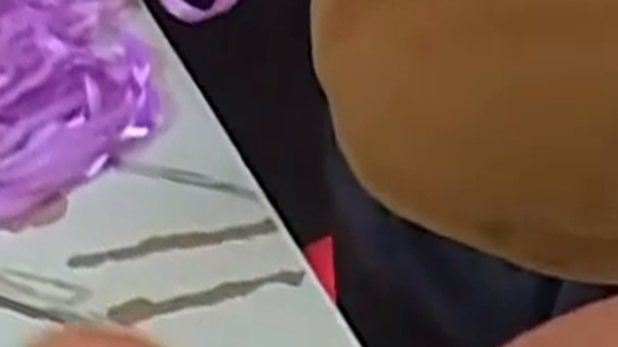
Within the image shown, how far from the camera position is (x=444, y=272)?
1.946ft

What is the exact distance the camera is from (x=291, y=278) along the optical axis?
565 mm

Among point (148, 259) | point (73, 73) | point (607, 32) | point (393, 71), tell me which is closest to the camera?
point (607, 32)

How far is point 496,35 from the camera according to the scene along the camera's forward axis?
1.597 ft

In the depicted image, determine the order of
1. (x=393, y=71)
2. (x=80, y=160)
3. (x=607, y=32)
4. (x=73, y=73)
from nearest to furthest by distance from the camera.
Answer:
(x=607, y=32) < (x=393, y=71) < (x=80, y=160) < (x=73, y=73)

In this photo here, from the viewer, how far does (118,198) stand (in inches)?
24.54

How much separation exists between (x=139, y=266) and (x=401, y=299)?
5.91 inches

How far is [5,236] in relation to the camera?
59.6 centimetres

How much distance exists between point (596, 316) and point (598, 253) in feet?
0.435

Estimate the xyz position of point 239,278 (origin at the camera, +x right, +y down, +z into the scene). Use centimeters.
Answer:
(-3.2, 4.8, 56.2)

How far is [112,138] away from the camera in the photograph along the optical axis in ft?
2.205

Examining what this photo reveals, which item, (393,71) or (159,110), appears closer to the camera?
(393,71)

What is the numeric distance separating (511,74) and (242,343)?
6.51 inches

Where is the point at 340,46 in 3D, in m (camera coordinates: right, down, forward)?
(0.014, -0.057, 0.550)

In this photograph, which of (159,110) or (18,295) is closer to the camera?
(18,295)

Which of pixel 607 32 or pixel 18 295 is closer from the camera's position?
pixel 607 32

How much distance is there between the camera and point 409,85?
0.521 meters

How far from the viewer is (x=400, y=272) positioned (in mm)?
636

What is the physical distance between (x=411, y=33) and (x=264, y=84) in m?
0.733

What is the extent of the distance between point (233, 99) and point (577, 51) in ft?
2.634

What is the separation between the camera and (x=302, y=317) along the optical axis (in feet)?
1.789

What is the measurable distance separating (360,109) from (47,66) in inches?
9.78

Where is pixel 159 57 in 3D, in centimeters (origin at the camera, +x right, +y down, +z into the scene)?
(-9.6, -7.5, 78.2)
